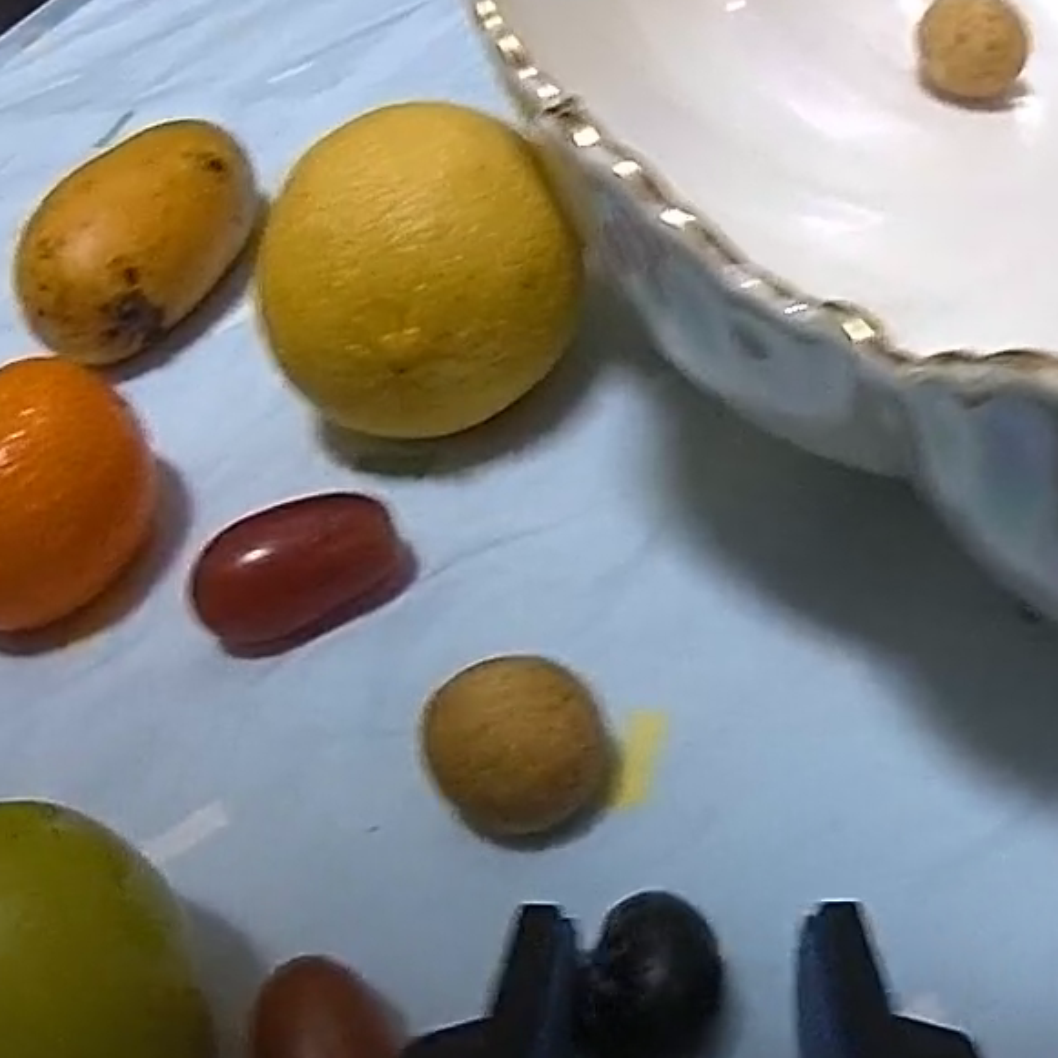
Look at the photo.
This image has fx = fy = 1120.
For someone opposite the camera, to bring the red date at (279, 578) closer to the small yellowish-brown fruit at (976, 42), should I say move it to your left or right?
left
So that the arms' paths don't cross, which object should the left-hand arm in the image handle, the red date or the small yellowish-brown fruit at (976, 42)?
the red date
